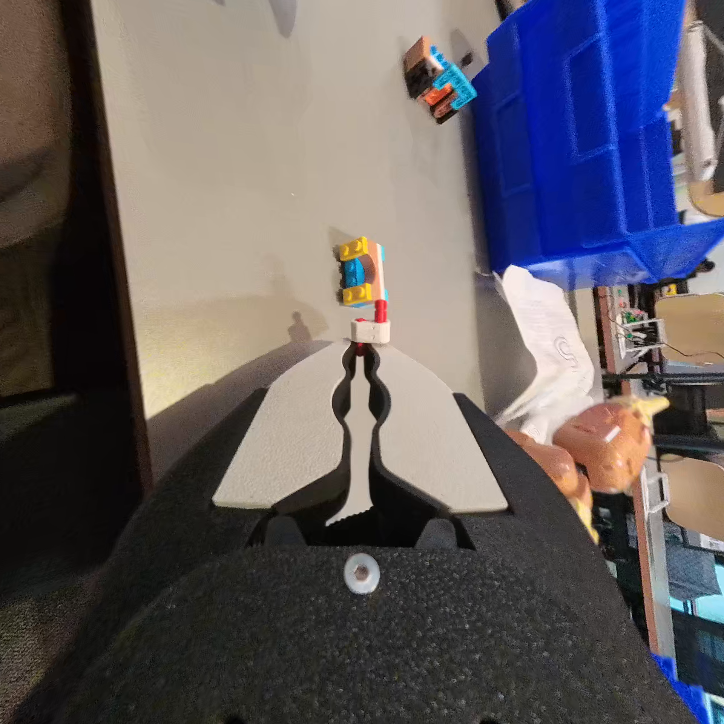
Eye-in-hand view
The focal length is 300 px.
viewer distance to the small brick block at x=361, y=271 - 6.4 inches.
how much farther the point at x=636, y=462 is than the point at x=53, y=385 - 2.1 inches.
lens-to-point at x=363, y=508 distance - 6.6 inches.
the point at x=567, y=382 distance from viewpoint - 11.9 inches.
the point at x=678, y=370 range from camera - 66.0 inches.
